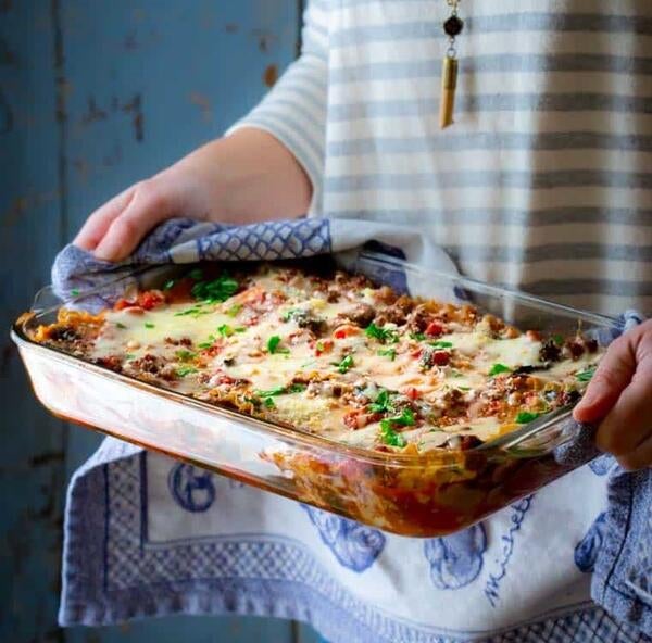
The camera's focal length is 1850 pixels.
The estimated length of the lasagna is 36 cm.
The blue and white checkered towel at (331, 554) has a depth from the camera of 131 cm.
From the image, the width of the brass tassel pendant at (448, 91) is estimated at 1 cm.
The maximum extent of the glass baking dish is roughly 33 cm.
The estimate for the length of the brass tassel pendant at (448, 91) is 5 cm.
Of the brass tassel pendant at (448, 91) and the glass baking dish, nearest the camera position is the glass baking dish.
